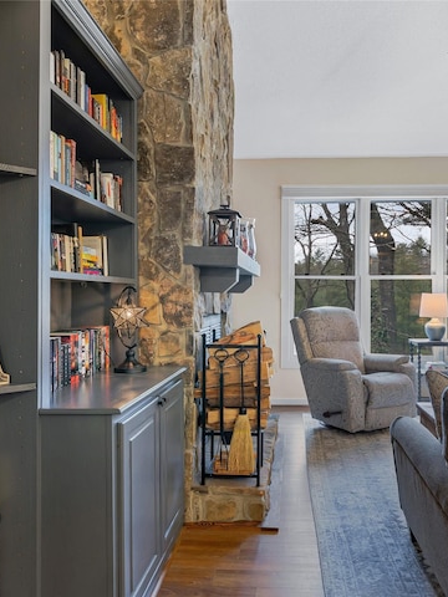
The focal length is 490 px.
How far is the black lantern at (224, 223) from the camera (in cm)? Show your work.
Edge pixels: (224, 204), (224, 246)
True size ≈ 25.1 cm
Size in the image = 246 − 204 = 42 px
Depth = focal length × true size ÷ size in the image = 490 × 25.1 ÷ 42 = 292.8 cm
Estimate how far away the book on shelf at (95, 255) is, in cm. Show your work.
Edge pixels: (94, 235), (94, 274)
True size ≈ 19.3 cm
Size in the image = 274 − 235 = 39 px
Depth = focal length × true size ÷ size in the image = 490 × 19.3 ÷ 39 = 242.5 cm
